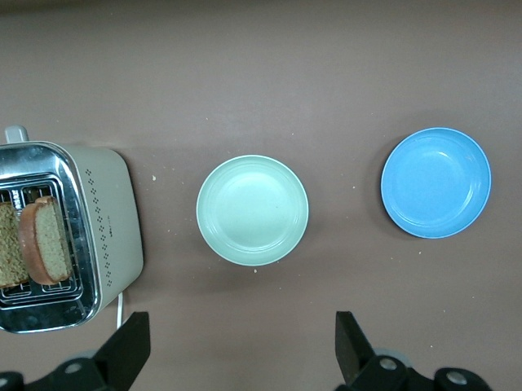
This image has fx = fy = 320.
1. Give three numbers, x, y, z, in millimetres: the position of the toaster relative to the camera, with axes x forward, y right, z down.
(426, -238, -28)
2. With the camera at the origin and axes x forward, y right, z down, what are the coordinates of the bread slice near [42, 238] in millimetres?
(370, -261, 46)
